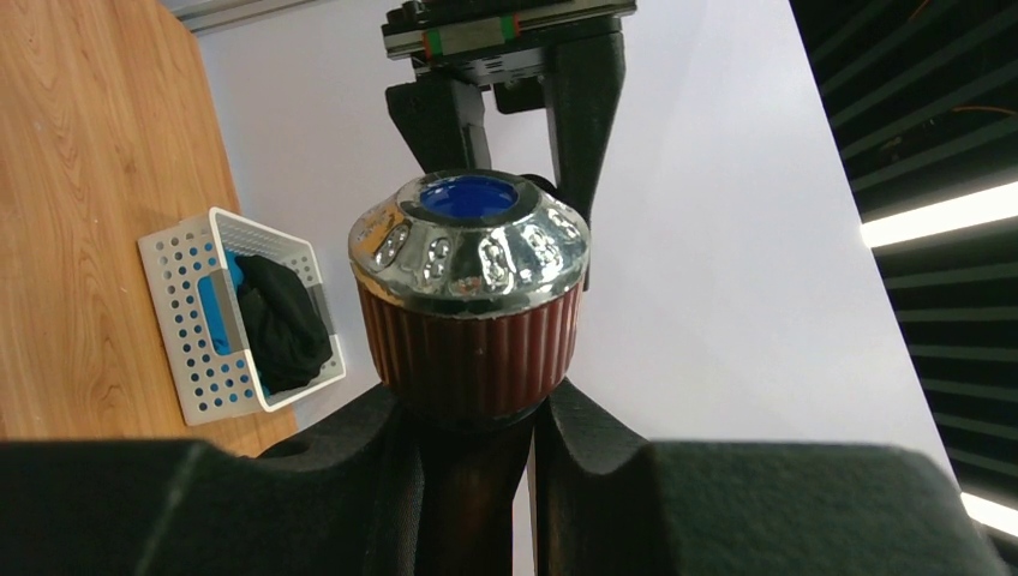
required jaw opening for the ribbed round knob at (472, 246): 3.3 cm.
